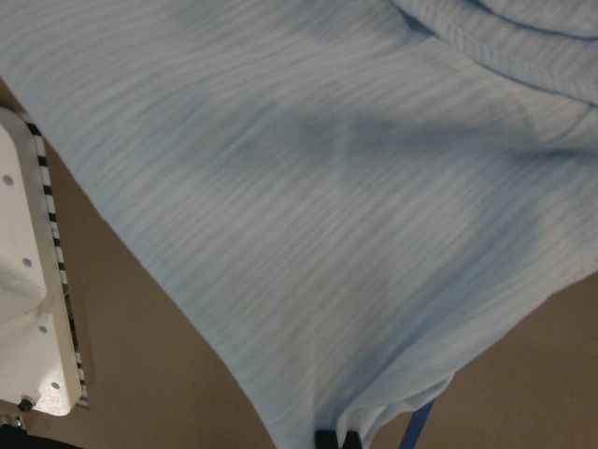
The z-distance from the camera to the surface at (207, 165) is 21.0 cm.
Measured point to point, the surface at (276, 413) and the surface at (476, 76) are 17.3 cm apart.
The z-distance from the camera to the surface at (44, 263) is 28.4 cm.
